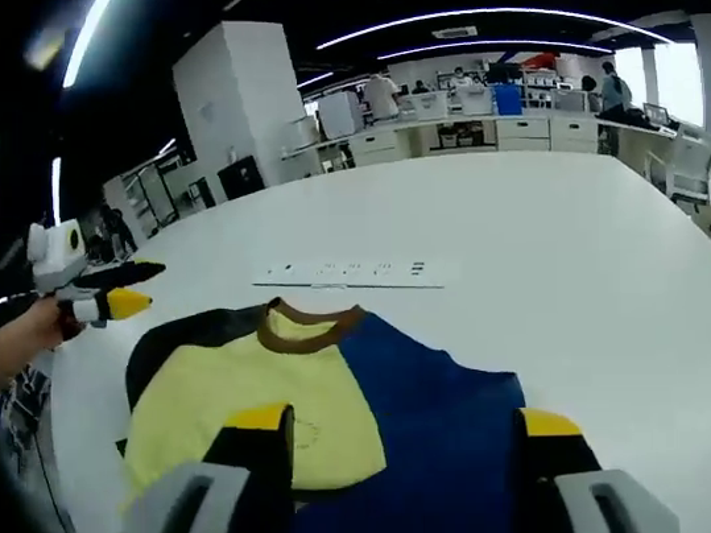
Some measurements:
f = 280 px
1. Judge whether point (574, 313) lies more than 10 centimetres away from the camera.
yep
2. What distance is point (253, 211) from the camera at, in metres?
0.82 metres
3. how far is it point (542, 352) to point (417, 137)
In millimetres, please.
2733 millimetres
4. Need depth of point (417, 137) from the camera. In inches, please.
99 inches
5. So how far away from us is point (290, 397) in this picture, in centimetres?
21 centimetres
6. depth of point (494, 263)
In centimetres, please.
29 centimetres
